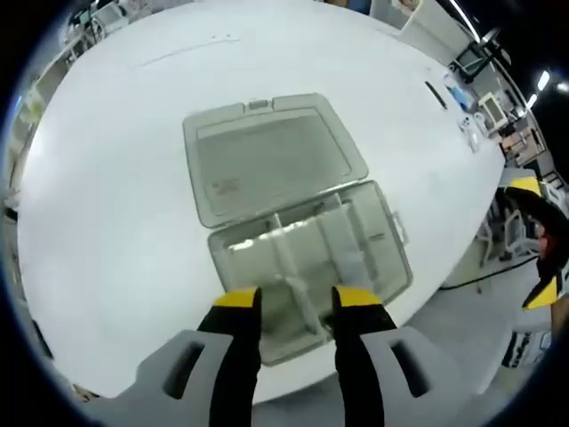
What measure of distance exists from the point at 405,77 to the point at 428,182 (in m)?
0.357

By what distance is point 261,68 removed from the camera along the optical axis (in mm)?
246

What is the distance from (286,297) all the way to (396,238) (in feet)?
0.403

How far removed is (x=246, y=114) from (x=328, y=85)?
17.3 cm

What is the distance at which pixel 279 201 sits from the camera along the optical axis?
0.546 ft

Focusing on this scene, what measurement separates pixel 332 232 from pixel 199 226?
0.138 meters

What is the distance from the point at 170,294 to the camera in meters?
0.145

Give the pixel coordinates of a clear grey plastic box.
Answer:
(374, 267)

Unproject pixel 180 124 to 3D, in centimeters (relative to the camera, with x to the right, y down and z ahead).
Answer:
(-14.2, -10.4, 19.1)

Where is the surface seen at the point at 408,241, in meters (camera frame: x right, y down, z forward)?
(0.153, 0.045, 0.215)

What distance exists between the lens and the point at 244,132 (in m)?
0.181

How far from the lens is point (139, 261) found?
0.144 m

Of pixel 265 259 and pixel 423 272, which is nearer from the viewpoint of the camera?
pixel 265 259

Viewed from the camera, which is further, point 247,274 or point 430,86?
point 430,86

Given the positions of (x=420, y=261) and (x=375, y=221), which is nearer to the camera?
(x=375, y=221)

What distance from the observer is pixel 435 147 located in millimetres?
301

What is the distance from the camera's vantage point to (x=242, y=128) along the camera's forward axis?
0.594ft

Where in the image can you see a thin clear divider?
[292,270]

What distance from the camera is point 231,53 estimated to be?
24.6 centimetres
